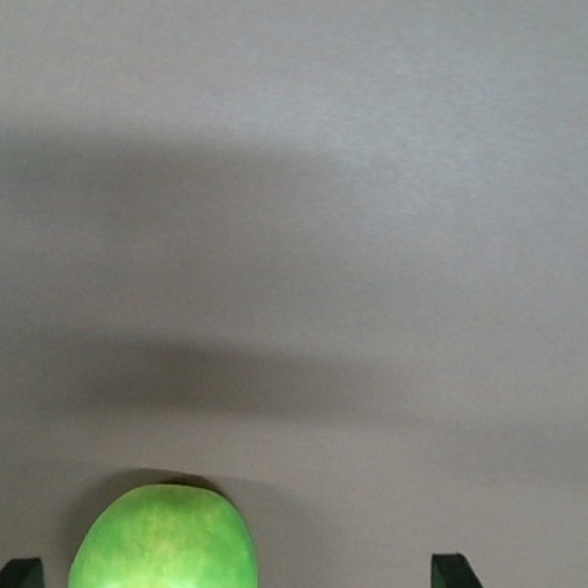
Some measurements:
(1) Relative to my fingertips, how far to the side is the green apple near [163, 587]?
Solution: Left: 3.3 centimeters
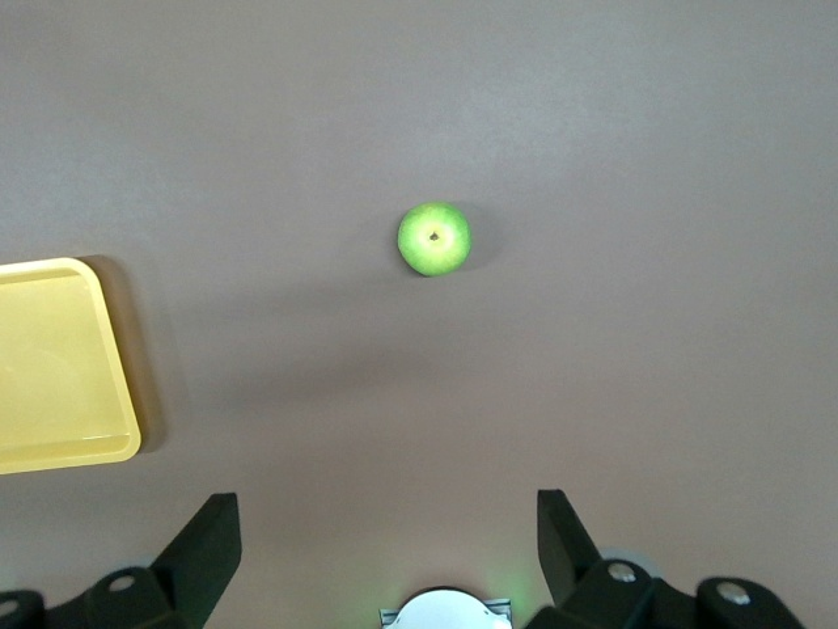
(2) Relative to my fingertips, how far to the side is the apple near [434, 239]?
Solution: Right: 2.7 centimeters
